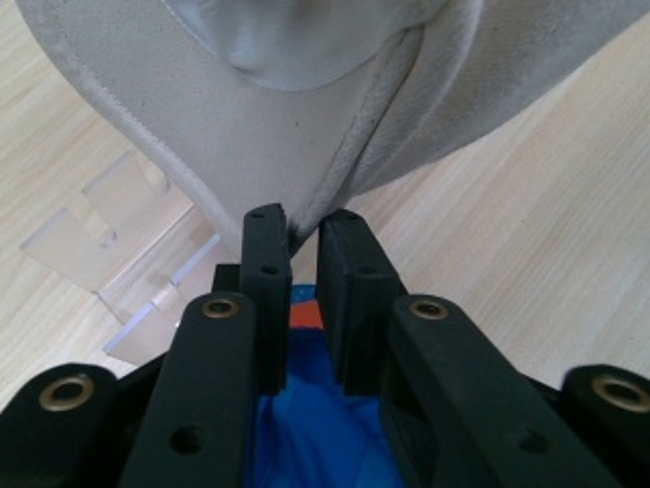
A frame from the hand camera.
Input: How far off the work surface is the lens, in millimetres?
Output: It's 224 mm up.
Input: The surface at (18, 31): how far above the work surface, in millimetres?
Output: Its height is 0 mm.
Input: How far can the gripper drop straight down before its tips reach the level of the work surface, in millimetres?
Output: The drop is 121 mm.
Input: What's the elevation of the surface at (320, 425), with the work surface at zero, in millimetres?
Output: Its height is 34 mm.
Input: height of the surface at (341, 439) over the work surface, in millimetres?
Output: Its height is 34 mm.
